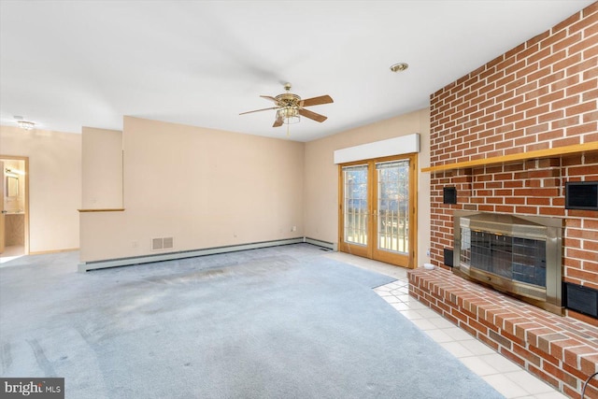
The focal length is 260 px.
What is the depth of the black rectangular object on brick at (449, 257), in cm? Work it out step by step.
Endpoints: (448, 248), (448, 266)
Real span ~ 23.1 cm
Span in the image = 266 - 248 = 18 px
Distance from the camera = focal length * real span / span in the image = 260 * 23.1 / 18 = 333.7 cm
